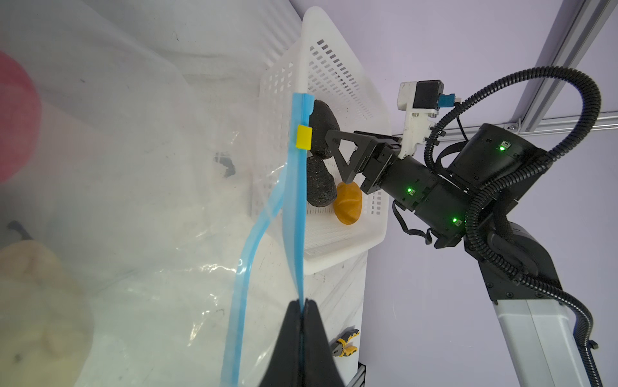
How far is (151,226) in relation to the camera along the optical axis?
200 millimetres

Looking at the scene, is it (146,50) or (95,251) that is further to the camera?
(146,50)

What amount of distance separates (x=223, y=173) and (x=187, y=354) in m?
0.186

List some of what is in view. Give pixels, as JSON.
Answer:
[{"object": "pink food", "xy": [16, 116]}]

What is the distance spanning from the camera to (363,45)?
1.424 ft

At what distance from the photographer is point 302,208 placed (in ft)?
0.351

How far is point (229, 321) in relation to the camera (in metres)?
0.274

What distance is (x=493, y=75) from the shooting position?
1.501ft

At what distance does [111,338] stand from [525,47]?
0.693 metres

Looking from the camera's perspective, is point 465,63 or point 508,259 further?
point 465,63

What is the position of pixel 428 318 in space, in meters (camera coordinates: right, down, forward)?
(0.373, 0.356, 0.648)

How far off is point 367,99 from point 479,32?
0.213 metres

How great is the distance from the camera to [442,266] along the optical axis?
65.1 centimetres

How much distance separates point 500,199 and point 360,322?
56.5 centimetres

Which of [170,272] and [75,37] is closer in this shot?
[75,37]

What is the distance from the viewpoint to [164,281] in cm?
21.0

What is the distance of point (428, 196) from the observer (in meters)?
0.267

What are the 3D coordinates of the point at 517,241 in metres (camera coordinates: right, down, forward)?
(0.217, 0.049, 0.221)
